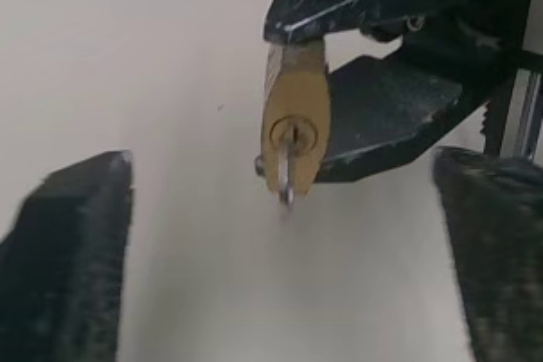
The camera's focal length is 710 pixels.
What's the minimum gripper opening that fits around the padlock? 1.0 centimeters.
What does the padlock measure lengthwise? 2.6 centimeters.
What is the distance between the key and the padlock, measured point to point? 1.1 centimeters.
